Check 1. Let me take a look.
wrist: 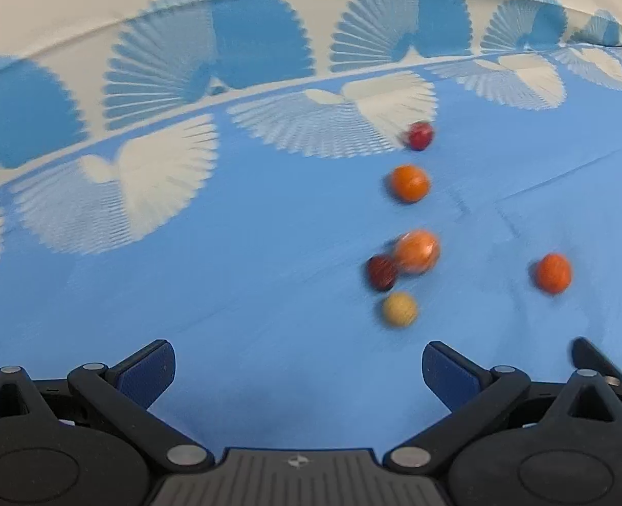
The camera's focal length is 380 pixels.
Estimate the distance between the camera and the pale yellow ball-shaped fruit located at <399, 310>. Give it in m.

Looks like 0.286 m.

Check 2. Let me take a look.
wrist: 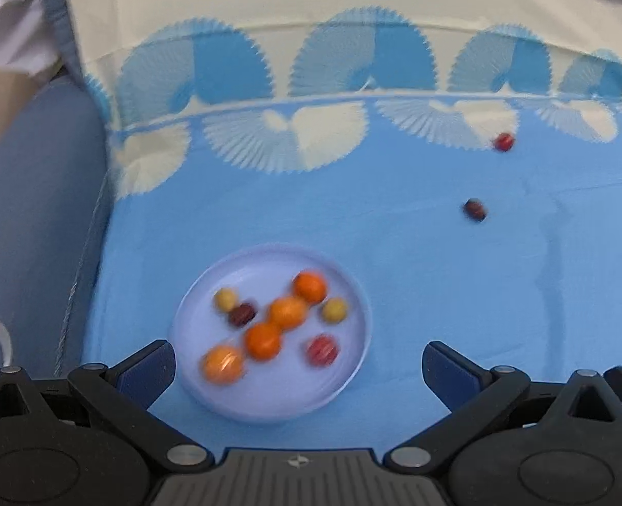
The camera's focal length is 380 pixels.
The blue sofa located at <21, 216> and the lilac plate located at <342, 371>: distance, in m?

Roughly 0.386 m.

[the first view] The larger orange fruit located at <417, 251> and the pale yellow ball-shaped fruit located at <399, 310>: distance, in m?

0.052 m or so.

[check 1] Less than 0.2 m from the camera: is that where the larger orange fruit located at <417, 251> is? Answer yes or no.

no

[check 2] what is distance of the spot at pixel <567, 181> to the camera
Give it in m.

0.505 m from the camera.

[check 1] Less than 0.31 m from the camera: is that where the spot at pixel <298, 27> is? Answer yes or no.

no

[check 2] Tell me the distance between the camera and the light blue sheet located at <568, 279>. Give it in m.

0.396 m.

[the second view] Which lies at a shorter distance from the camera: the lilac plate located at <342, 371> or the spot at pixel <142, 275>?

The lilac plate located at <342, 371>, by the look of it.

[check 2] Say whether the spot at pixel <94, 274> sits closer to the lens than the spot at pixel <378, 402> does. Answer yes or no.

no

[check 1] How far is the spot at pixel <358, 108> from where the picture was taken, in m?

The depth is 0.455 m.

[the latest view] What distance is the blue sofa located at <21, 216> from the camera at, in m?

The blue sofa located at <21, 216> sits about 0.335 m away.

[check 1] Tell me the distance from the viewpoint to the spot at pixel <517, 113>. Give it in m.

Its depth is about 0.452 m.

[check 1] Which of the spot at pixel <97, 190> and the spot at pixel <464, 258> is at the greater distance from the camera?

Farther: the spot at pixel <97, 190>

